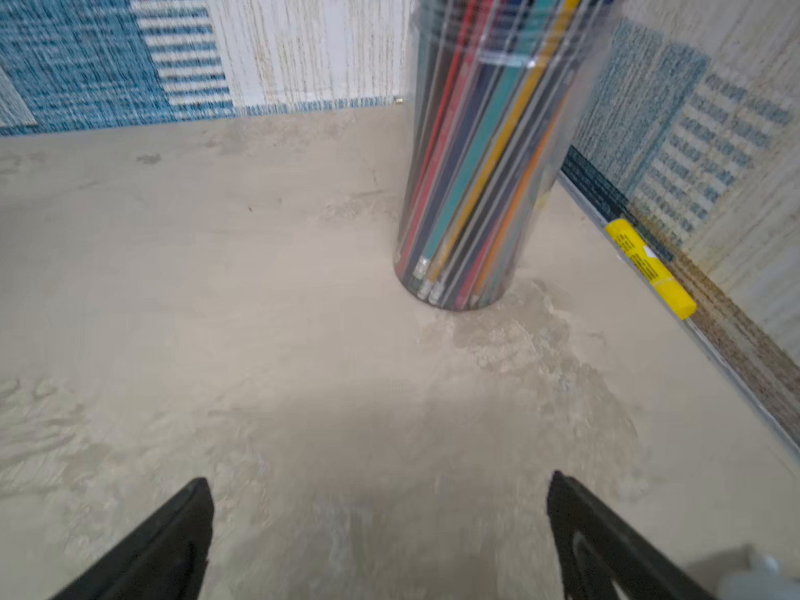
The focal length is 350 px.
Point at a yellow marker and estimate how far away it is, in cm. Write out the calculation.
Location: (651, 267)
Opposite edges: (613, 221), (691, 315)
Size in pixels = sqrt((691 - 613)^2 + (315 - 221)^2) = 122 px
Real size ≈ 9.1 cm
Distance = focal length * real size / size in pixels = 350 * 9.1 / 122 = 26.1 cm
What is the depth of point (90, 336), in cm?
21.5
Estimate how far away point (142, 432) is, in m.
0.181
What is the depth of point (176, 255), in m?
0.259
